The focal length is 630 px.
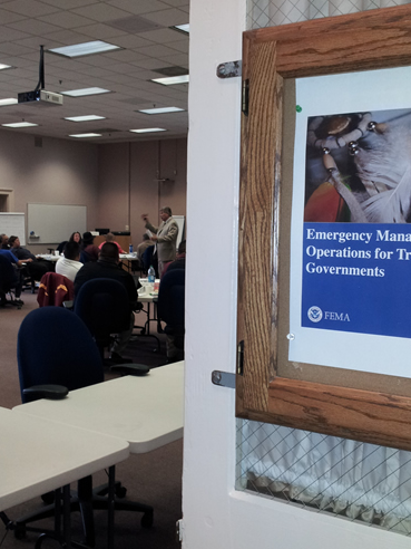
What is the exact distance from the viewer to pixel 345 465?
52.5 inches

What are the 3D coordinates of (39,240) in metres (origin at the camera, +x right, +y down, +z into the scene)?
(-3.95, -0.81, 14.99)

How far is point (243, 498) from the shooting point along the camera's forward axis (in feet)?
4.67

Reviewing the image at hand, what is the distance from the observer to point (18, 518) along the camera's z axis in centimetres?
288

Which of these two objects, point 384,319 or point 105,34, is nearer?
point 384,319

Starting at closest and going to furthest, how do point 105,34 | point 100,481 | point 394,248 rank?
point 394,248, point 100,481, point 105,34

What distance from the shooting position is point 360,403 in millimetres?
1191

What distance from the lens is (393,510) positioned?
50.5 inches

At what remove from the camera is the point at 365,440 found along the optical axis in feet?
3.89

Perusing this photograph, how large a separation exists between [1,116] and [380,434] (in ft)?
40.0

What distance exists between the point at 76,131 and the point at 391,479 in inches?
537

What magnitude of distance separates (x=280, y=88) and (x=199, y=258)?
410 mm

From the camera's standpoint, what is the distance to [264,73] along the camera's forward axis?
1272 mm

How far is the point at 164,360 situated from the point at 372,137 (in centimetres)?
519

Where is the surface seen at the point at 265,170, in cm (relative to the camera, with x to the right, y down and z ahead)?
(12, -21, 128)

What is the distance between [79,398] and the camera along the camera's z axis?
256 centimetres

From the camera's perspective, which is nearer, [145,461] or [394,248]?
[394,248]

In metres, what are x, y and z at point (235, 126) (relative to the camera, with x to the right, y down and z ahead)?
(0.07, -0.32, 1.36)

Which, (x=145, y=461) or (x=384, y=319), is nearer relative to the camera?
(x=384, y=319)

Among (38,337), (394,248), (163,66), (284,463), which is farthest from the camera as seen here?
(163,66)

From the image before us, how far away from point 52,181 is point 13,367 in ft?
33.3

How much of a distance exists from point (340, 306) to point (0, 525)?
2.44m

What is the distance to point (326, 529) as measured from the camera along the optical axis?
132 cm
